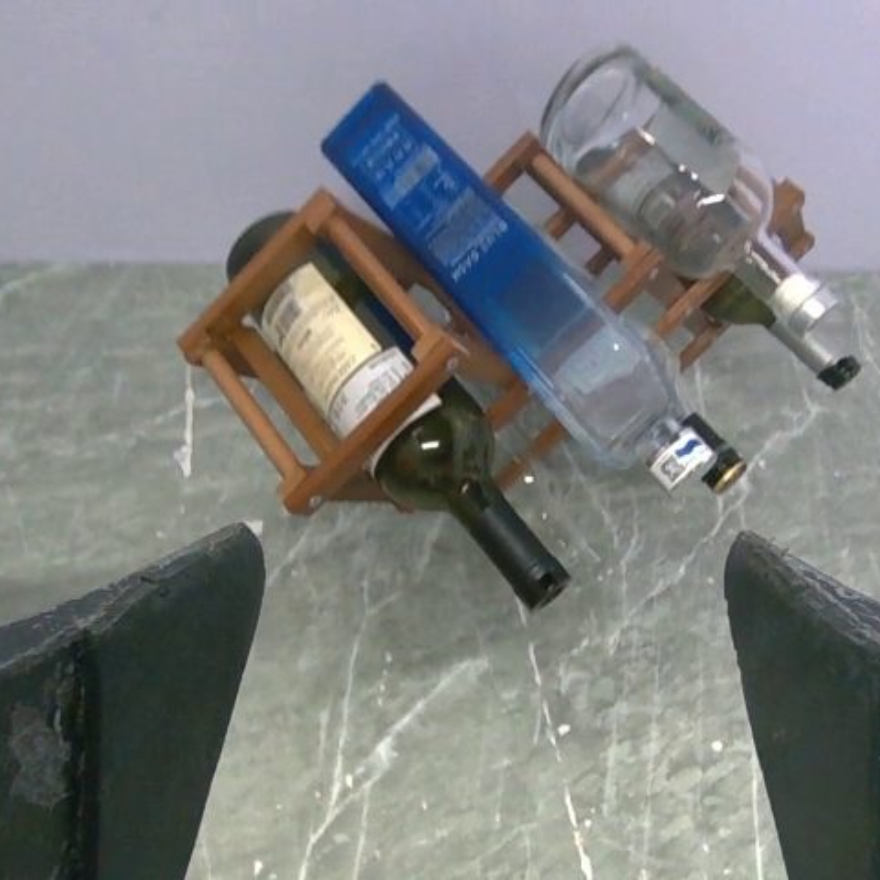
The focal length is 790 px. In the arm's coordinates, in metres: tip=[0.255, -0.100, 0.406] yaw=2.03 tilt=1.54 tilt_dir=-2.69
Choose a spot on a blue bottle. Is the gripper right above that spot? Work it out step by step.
Blue bottle: pixel (587, 365)
Spot straight below the gripper: (343, 877)
Offset right in the image ≈ 0.082 m
Offset up in the image ≈ 0.213 m
Image right, in the arm's axes = (cos(yaw), sin(yaw)) = (cos(2.03), sin(2.03)) = (-0.443, 0.896)
Image up, in the arm's axes = (-sin(yaw), cos(yaw)) = (-0.896, -0.443)
Move = offset right × image right + offset up × image up = 0.082 × (-0.443, 0.896) + 0.213 × (-0.896, -0.443) = (-0.227, -0.021) m
New position = tip + move = (0.255, -0.100) + (-0.227, -0.021) = (0.028, -0.121) m
Distance to move = √((-0.227)² + (-0.021)²) = 0.228 m
Lined up (within 0.02 m)? 0.228 ≥ 0.02, so no
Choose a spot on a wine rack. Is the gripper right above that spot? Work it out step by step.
Wine rack: pixel (220, 343)
Spot straight below the gripper: (343, 877)
Offset right in the image ≈ -0.117 m
Offset up in the image ≈ 0.244 m
Image right, in the arm's axes = (cos(yaw), sin(yaw)) = (cos(2.03), sin(2.03)) = (-0.443, 0.896)
Image up, in the arm's axes = (-sin(yaw), cos(yaw)) = (-0.896, -0.443)
Move = offset right × image right + offset up × image up = -0.117 × (-0.443, 0.896) + 0.244 × (-0.896, -0.443) = (-0.167, -0.213) m
New position = tip + move = (0.255, -0.100) + (-0.167, -0.213) = (0.088, -0.313) m
Distance to move = √((-0.167)² + (-0.213)²) = 0.271 m
Lined up (within 0.02 m)? 0.271 ≥ 0.02, so no
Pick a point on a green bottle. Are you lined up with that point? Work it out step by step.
Green bottle: pixel (334, 334)
Spot straight below the gripper: (343, 877)
Offset right in the image ≈ -0.053 m
Offset up in the image ≈ 0.248 m
Image right, in the arm's axes = (cos(yaw), sin(yaw)) = (cos(2.03), sin(2.03)) = (-0.443, 0.896)
Image up, in the arm's axes = (-sin(yaw), cos(yaw)) = (-0.896, -0.443)
Move = offset right × image right + offset up × image up = -0.053 × (-0.443, 0.896) + 0.248 × (-0.896, -0.443) = (-0.199, -0.157) m
New position = tip + move = (0.255, -0.100) + (-0.199, -0.157) = (0.056, -0.257) m
Distance to move = √((-0.199)² + (-0.157)²) = 0.253 m
Lined up (within 0.02 m)? 0.253 ≥ 0.02, so no
